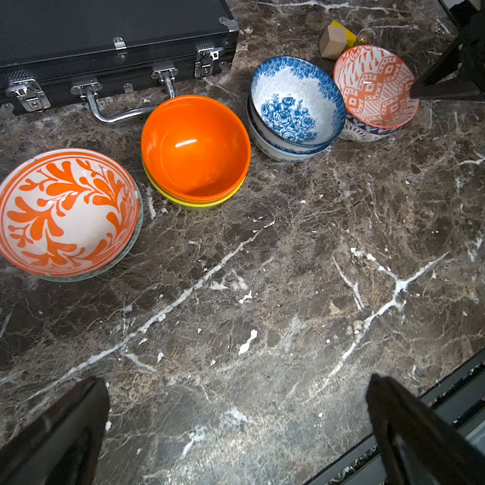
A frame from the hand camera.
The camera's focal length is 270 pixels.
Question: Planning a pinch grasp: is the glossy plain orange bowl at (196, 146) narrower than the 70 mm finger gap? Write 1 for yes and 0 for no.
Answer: 0

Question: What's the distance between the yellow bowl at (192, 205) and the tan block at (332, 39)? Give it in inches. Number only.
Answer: 13.9

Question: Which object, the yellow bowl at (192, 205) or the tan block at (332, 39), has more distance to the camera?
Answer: tan block

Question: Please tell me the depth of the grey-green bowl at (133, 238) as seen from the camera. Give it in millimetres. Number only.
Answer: 239

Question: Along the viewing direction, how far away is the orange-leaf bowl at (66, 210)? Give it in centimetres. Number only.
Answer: 27.1

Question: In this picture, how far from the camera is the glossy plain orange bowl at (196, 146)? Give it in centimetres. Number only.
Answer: 31.3

